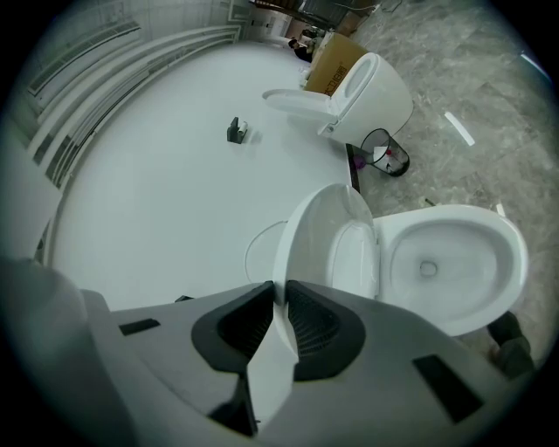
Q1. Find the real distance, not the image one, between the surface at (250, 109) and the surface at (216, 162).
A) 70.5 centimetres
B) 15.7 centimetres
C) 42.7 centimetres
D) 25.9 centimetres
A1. A

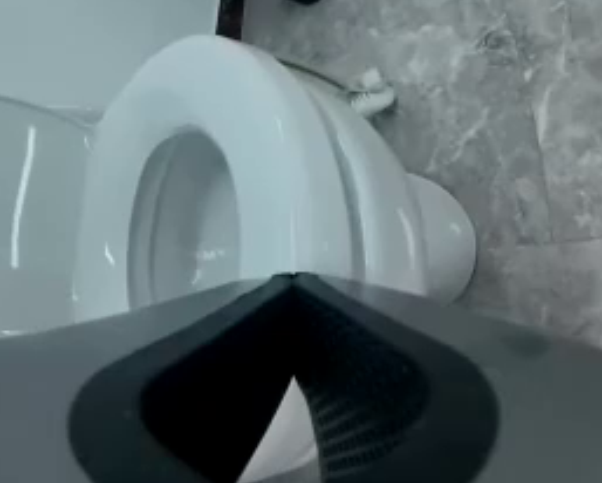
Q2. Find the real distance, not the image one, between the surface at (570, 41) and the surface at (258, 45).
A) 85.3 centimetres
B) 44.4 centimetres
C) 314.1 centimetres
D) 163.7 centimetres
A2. A

